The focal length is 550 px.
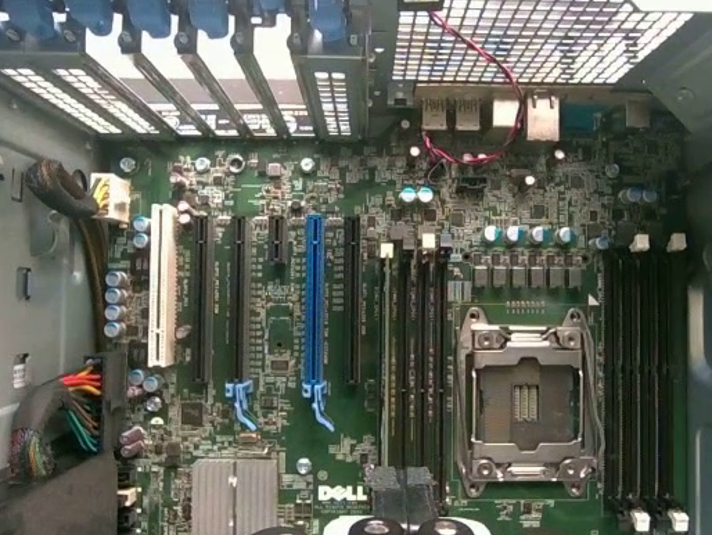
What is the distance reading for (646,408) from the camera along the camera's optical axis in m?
0.291

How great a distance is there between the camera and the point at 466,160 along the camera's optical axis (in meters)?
0.293

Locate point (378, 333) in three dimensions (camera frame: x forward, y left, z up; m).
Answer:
(0.298, -0.013, -0.036)

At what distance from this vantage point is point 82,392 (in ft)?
0.886

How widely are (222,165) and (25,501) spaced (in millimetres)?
184

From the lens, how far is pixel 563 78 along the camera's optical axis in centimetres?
26.4

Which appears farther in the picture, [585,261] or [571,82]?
[585,261]

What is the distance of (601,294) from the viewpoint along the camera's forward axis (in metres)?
0.299

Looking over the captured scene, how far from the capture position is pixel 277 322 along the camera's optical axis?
301mm

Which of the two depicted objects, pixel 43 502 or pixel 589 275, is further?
pixel 589 275

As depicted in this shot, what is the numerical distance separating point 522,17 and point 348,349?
0.581 ft

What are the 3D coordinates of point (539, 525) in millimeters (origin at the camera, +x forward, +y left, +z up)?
(291, -101, -142)

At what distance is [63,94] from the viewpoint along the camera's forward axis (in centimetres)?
24.0

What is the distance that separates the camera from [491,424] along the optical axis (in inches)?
11.50

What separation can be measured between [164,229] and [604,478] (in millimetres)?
274

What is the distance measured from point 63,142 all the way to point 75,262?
0.202ft

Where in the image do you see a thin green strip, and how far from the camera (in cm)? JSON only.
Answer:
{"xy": [388, 359], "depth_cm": 29.6}

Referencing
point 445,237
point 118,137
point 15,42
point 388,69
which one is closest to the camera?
point 15,42
